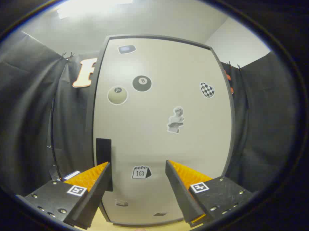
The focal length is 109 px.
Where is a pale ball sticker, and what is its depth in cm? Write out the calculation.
Position in the image: (117, 95)
Edges: (107, 95), (127, 95)
Apparent size = 127 - 107 = 20 px
Actual size ~ 3.5 cm
Depth = focal length * actual size / apparent size = 109 * 3.5 / 20 = 19.1 cm
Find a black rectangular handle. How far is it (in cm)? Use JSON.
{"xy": [103, 152], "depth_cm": 16.0}
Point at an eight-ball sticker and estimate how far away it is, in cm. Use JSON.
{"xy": [142, 83], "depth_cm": 18.6}
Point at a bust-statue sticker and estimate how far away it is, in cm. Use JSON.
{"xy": [176, 120], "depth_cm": 18.0}
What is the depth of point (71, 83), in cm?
51.4
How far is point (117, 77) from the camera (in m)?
0.188
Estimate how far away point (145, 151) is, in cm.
17.7
